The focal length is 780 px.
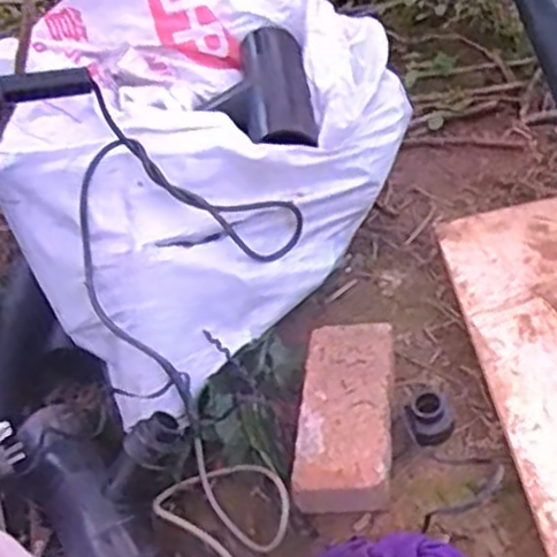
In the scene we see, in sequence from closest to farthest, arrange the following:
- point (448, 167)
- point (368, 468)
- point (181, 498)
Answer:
1. point (368, 468)
2. point (181, 498)
3. point (448, 167)

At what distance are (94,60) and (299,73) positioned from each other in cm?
30.2

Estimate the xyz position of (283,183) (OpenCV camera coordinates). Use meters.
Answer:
(0.007, -0.122, 1.005)

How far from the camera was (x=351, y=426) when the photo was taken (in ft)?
3.061

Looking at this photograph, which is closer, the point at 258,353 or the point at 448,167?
the point at 258,353

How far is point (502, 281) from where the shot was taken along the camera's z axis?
1.058 m

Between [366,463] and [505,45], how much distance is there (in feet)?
2.977

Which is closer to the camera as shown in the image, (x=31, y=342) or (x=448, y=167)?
(x=31, y=342)

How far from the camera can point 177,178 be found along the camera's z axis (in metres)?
0.997

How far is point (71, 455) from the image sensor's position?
0.982 meters

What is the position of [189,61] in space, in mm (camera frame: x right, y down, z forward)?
(-131, -320, 1156)

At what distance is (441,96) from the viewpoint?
4.589 ft

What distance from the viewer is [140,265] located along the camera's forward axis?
0.966 metres

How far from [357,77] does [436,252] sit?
0.285 meters

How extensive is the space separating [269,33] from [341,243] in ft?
1.089

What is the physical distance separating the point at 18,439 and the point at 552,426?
2.077ft

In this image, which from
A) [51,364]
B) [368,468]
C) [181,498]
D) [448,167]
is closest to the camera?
[368,468]

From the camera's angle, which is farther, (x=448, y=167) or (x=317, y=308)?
(x=448, y=167)

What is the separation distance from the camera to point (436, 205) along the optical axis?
1.233 meters

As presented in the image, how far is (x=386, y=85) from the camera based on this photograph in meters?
1.077

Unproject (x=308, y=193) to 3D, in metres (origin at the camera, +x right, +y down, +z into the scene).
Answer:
(0.040, -0.110, 1.015)

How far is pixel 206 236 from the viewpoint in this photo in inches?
38.59

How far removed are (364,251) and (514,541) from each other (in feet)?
1.596
